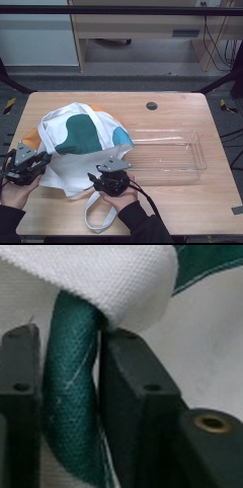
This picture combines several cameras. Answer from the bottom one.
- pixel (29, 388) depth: 75 millimetres
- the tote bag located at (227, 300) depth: 241 millimetres
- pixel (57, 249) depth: 89 millimetres
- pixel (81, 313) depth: 93 millimetres
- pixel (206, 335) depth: 230 millimetres
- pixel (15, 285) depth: 96 millimetres
